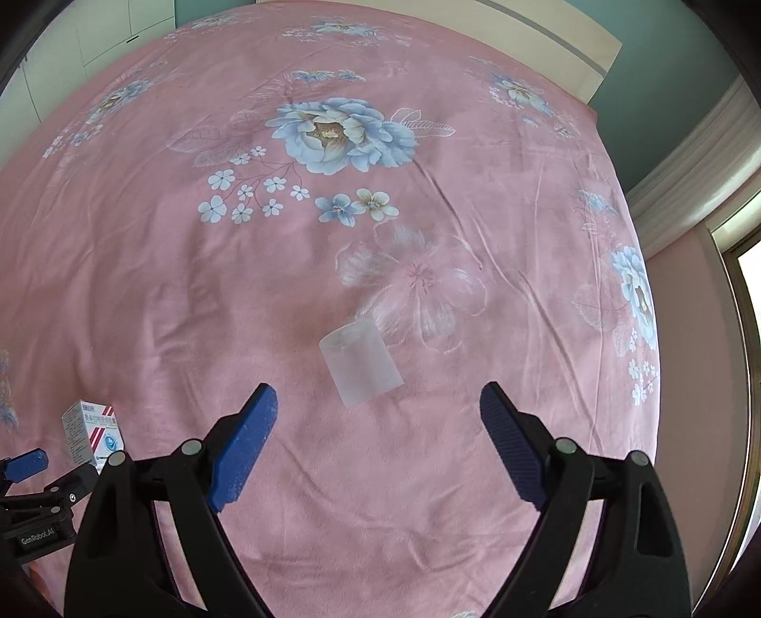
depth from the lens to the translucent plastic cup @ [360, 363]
24.0 centimeters

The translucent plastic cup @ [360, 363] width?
5.3 centimeters

